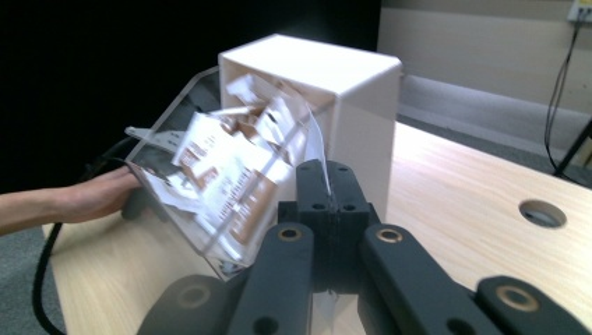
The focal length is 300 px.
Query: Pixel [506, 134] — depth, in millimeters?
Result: 1632 mm.
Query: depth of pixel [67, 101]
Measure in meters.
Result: 0.614 m.
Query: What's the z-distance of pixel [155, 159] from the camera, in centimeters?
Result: 26.1 cm.
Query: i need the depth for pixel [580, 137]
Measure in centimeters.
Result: 99.9 cm.
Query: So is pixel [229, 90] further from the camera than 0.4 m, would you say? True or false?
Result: False.
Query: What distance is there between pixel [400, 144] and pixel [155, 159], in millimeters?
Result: 424 mm.
